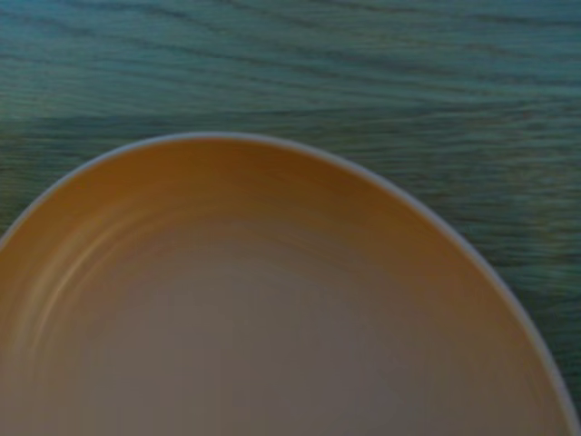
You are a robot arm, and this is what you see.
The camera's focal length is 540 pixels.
Of the point at (111, 79) and the point at (436, 125), the one with the larger depth is the point at (111, 79).
From the lens, the point at (243, 81) is about 0.15 m away.
The point at (209, 54) has a depth from the camera of 0.16 m.
